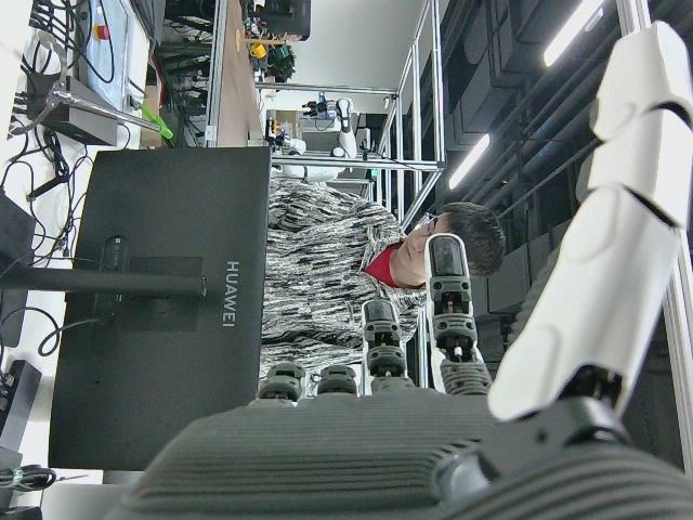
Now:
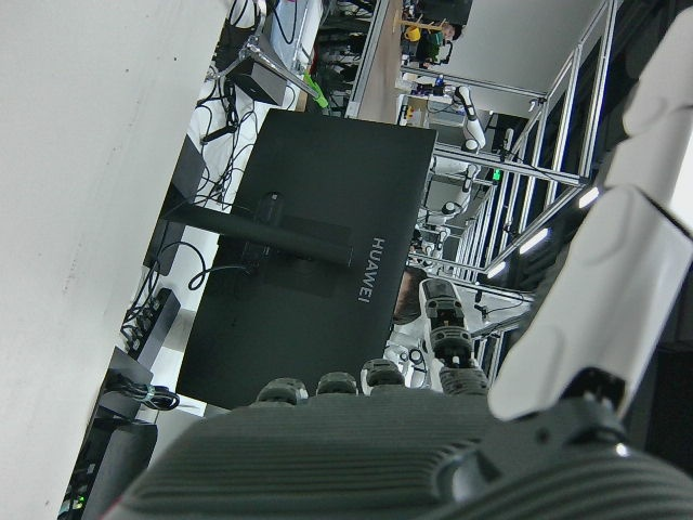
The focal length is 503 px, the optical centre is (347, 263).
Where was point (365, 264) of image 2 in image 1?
[223, 290]
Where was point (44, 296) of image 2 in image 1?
out of view
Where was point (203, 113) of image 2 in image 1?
[20, 169]
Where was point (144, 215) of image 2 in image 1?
out of view
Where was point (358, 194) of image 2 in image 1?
[204, 222]
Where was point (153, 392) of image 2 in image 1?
[20, 474]
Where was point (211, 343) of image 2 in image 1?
[77, 406]
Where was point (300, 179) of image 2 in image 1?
[142, 218]
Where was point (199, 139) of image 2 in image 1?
[24, 196]
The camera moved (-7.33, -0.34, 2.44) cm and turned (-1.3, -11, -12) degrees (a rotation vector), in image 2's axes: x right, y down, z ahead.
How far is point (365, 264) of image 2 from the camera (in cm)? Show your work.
Match in image 1: (223, 290)
Lens distortion: small
Corrected for the turn = (223, 290) rotated by (1.3, 11, 12) degrees = (320, 262)
Shift in x = 320 - 365 = -45 px
Pixels from centre = 320 - 347 = -27 px
Depth = (focal length · move right - pixels from centre · move ahead) / shift = (503 · (-7.33) - (-27) · 2.44) / (-45) = (-3686.99 - (-65.88)) / (-45) = -3621.11 / (-45) = 80.5 cm
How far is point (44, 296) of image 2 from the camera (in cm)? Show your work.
Match in image 1: out of view, so can't triangulate
Estimated depth ≈ 50.0 cm
